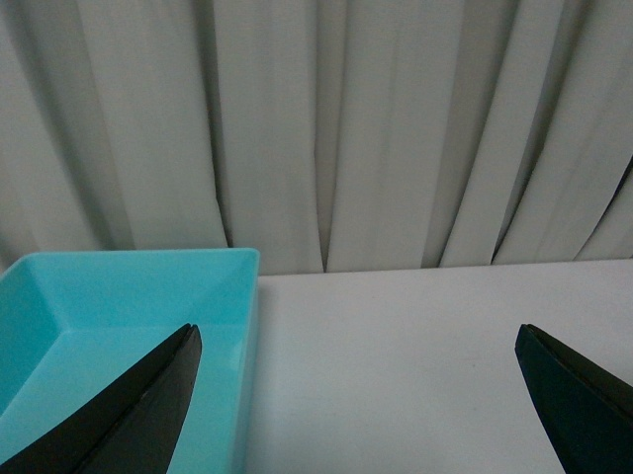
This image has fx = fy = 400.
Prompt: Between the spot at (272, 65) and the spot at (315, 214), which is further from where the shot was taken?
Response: the spot at (315, 214)

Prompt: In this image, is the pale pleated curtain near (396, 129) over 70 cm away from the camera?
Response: nope

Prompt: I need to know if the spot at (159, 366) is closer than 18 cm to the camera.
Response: yep

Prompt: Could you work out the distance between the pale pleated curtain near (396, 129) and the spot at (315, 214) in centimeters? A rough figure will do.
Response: approx. 14 cm

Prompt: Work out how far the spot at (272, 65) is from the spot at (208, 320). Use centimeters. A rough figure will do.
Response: approx. 28 cm

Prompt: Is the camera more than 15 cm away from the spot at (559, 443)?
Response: nope

